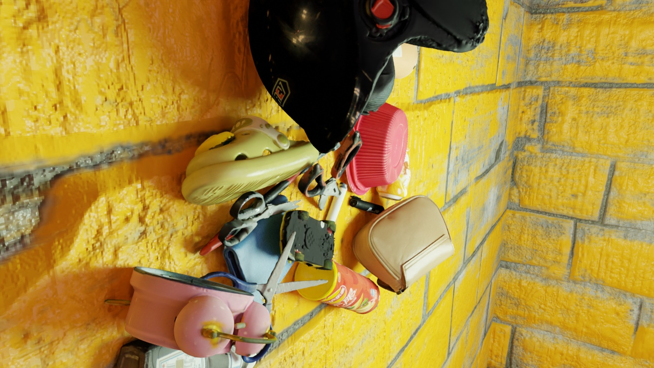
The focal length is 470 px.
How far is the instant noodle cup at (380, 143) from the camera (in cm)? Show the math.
Opposite edges: (384, 103), (366, 192)
Physical span across the view ≈ 16.3 cm
Span in pixels = √((384 − 366)² + (192 − 103)²) = 91 px
Distance = focal length × physical span / span in pixels = 470 × 16.3 / 91 = 84.2 cm
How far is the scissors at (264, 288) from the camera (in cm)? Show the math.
Opposite edges: (204, 279), (295, 232)
Physical span across the view ≈ 12.3 cm
Span in pixels = √((295 − 204)² + (279 − 232)²) = 102 px
Distance = focal length × physical span / span in pixels = 470 × 12.3 / 102 = 56.7 cm
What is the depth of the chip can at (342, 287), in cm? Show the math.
Opposite edges: (294, 273), (380, 296)
Physical span across the view ≈ 15.0 cm
Span in pixels = √((380 − 294)² + (296 − 273)²) = 89 px
Distance = focal length × physical span / span in pixels = 470 × 15.0 / 89 = 79.2 cm
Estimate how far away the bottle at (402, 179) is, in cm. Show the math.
Opposite edges: (408, 157), (377, 193)
Physical span across the view ≈ 9.5 cm
Span in pixels = √((408 − 377)² + (193 − 157)²) = 48 px
Distance = focal length × physical span / span in pixels = 470 × 9.5 / 48 = 93.0 cm
